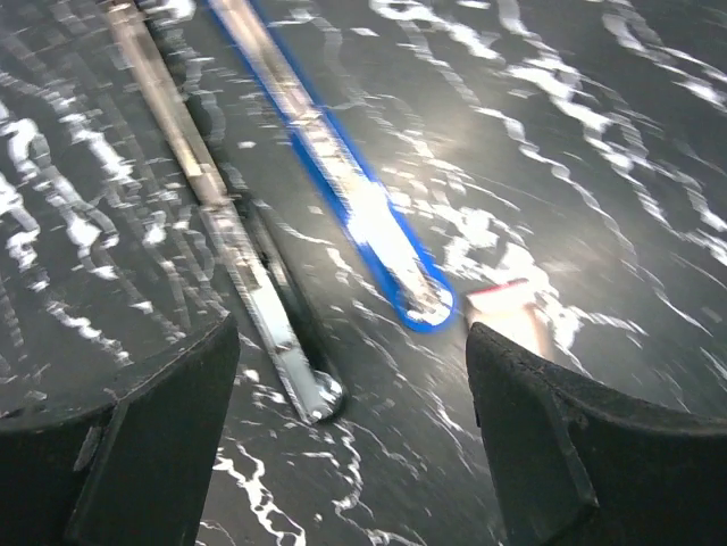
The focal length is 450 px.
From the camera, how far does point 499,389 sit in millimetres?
112

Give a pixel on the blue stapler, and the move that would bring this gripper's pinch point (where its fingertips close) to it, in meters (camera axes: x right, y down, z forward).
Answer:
(341,182), offset (-0.006, -0.072, 0.104)

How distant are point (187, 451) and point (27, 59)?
1.011ft

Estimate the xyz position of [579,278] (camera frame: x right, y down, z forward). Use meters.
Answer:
(0.141, 0.001, 0.277)

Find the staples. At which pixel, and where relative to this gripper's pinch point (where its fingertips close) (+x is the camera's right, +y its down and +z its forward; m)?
[511, 307], offset (0.099, 0.001, 0.128)

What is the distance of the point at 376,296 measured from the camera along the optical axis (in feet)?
0.924

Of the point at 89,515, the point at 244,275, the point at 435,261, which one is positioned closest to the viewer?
the point at 89,515

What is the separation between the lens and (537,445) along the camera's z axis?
89mm

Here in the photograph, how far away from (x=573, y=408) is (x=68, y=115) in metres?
0.331

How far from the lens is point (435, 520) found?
0.284m

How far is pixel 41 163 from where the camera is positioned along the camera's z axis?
0.941 ft

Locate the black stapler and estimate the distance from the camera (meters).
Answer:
(244,296), 0.256 meters

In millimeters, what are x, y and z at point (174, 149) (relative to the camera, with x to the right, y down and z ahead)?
(-106, -74, 261)

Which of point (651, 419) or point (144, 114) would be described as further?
point (144, 114)

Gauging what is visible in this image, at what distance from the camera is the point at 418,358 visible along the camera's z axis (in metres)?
0.282

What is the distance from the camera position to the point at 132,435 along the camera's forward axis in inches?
3.14

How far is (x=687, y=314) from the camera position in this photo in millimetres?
275

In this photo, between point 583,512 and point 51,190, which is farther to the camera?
point 51,190

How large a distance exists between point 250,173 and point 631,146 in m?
0.238

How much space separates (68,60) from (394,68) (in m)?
0.210
